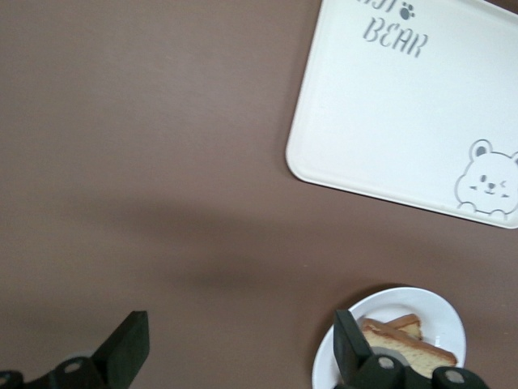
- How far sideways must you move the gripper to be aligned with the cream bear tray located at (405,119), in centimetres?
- 19 cm right
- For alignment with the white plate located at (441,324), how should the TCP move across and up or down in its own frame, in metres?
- 0.26 m right / 0.13 m down
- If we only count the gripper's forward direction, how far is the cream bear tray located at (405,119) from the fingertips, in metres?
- 0.24 m
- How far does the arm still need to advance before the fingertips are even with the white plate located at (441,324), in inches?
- 10 in
